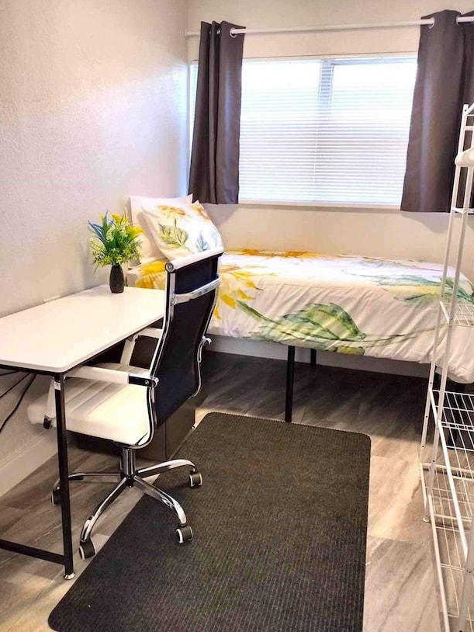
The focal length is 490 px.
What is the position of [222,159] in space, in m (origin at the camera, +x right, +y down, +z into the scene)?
(-0.11, -1.15, 3.58)

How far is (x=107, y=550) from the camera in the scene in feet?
5.82

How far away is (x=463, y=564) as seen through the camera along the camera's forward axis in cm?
175

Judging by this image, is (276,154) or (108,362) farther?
(276,154)

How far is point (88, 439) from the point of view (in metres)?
2.43

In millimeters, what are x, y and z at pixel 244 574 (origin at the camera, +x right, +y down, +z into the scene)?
(27, 888, 1677)

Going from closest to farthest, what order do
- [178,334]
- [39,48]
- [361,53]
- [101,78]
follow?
[178,334] → [39,48] → [101,78] → [361,53]

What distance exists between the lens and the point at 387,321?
250 cm

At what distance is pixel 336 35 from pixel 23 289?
2.71 metres

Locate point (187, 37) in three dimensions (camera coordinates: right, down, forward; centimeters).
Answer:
(-37, -205, 358)

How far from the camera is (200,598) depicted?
5.18 ft

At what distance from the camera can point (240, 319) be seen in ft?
8.95

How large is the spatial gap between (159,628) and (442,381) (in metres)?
1.26

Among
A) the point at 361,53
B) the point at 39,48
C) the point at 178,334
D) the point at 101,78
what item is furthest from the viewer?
the point at 361,53

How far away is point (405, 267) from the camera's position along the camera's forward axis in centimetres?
303

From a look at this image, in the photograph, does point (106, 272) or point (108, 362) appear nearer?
point (108, 362)

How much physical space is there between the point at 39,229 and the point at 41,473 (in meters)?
1.11

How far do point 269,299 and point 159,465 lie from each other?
1074 mm

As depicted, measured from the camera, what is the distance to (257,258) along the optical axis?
127 inches

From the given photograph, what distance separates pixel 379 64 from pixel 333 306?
6.12 feet

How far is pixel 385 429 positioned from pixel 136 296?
1550mm

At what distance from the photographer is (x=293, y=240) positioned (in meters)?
3.68

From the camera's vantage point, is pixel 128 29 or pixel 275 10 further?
pixel 275 10
